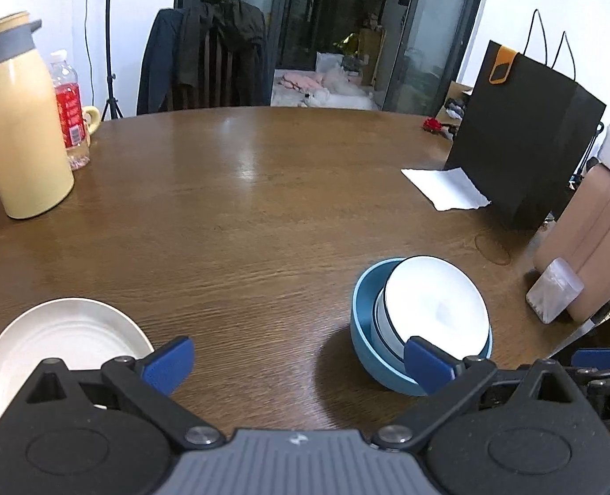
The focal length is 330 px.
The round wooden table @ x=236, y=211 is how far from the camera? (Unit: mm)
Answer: Looks like 459 millimeters.
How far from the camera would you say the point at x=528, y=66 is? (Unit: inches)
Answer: The camera is 17.5 inches from the point at x=528, y=66.
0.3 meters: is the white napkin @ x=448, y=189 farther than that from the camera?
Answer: Yes.
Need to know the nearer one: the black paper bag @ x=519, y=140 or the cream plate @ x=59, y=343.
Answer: It looks like the cream plate is nearer.
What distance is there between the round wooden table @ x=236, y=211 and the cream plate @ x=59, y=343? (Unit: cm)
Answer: approx 29.4 centimeters
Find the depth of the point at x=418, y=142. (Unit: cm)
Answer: About 77.9 centimeters from the camera.
